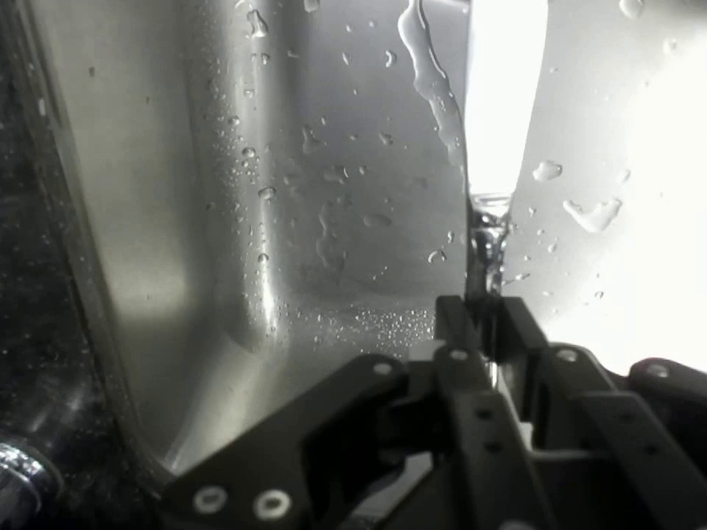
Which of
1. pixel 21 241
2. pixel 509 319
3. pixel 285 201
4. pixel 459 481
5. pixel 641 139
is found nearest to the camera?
pixel 459 481

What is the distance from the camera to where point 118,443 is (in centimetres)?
22.9

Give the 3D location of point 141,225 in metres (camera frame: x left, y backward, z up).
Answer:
(0.084, -0.223, 0.016)

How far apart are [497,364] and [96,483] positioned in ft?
0.612

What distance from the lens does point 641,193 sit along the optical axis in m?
0.280

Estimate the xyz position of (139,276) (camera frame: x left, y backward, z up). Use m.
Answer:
(0.086, -0.225, -0.005)

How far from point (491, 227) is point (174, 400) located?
176 millimetres

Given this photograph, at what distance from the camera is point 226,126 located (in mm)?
278

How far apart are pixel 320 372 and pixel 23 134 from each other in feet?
0.722

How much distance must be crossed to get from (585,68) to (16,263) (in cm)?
24.9

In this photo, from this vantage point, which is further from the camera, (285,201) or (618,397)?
(285,201)

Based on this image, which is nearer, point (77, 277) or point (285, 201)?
point (77, 277)

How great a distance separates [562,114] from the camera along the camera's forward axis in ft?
0.869

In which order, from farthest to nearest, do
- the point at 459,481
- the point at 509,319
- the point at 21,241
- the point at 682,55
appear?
the point at 682,55 > the point at 21,241 > the point at 509,319 > the point at 459,481

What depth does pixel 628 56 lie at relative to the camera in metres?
0.247

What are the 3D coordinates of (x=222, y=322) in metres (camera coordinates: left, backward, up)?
(0.075, -0.317, -0.033)

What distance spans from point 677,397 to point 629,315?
0.233 meters

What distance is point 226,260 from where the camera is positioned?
311 mm

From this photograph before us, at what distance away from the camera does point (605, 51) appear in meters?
0.247

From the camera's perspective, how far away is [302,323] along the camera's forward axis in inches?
13.60

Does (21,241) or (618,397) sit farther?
(21,241)

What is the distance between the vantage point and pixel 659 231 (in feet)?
0.948
